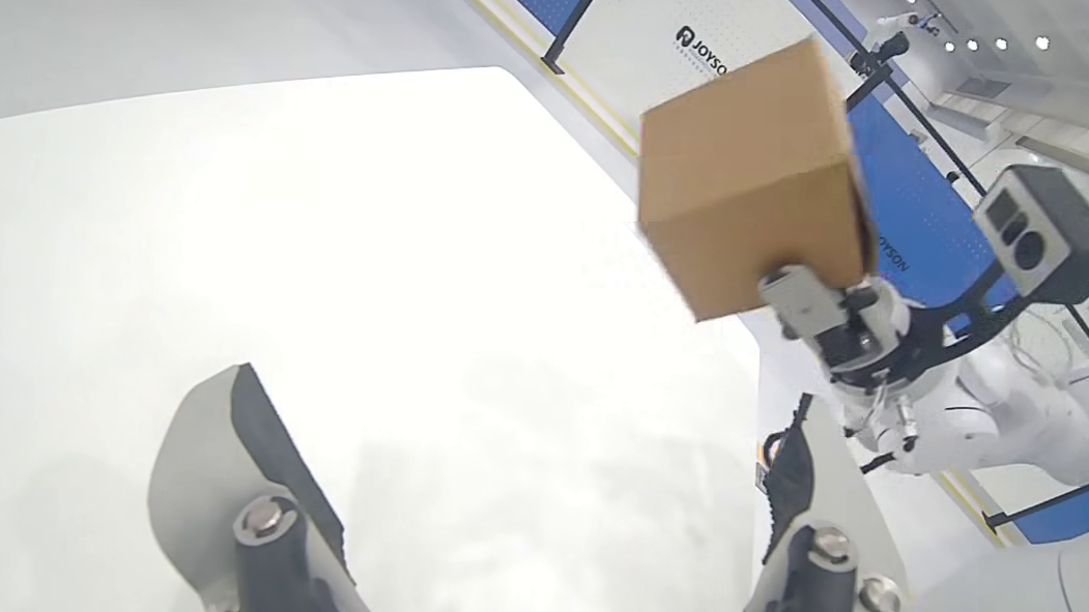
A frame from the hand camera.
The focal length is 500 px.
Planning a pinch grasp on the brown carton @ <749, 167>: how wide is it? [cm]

8.3 centimeters

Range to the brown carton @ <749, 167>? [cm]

19.5 centimeters

